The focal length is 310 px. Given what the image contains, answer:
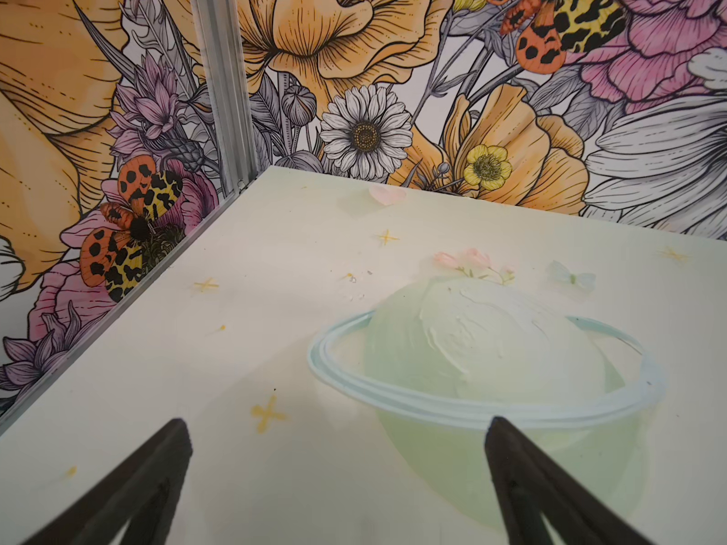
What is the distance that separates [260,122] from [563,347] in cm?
44.5

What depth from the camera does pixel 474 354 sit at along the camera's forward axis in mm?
255

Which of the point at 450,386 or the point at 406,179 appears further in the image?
the point at 406,179

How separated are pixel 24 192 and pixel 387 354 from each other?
295mm

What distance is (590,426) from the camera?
0.224 metres

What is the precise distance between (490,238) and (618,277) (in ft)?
0.423

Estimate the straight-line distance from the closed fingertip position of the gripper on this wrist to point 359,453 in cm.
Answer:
11.2

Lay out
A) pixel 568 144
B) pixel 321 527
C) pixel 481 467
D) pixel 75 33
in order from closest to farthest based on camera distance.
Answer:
1. pixel 321 527
2. pixel 481 467
3. pixel 75 33
4. pixel 568 144

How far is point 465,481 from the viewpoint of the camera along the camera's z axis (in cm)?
19.0

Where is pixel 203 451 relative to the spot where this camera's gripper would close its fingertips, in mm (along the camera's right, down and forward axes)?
(-91, 55, 87)

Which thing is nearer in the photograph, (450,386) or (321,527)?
(321,527)

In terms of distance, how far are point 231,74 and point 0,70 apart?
24.1 centimetres

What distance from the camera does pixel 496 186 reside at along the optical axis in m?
0.434

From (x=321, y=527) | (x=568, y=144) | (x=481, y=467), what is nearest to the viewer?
(x=321, y=527)

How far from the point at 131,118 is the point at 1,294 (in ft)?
0.593

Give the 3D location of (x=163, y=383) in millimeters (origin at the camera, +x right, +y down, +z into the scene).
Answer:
(-142, 74, 209)

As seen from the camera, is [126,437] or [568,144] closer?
[126,437]

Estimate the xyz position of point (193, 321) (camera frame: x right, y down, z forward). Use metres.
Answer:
(-0.145, 0.038, 0.250)

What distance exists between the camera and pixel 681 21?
309mm

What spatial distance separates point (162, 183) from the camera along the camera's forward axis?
33.1cm

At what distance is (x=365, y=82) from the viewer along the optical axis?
0.384 m

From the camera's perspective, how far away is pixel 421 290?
30.2 cm

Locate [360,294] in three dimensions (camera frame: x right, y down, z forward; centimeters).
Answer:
(-0.5, 1.9, 28.9)

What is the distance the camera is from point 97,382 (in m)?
0.204

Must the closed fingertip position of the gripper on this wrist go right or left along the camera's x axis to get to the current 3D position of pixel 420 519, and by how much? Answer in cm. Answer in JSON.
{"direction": "right", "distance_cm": 3.7}

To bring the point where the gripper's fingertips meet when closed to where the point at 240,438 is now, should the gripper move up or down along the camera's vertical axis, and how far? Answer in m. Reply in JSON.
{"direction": "down", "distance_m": 0.050}

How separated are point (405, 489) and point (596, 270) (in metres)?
0.304
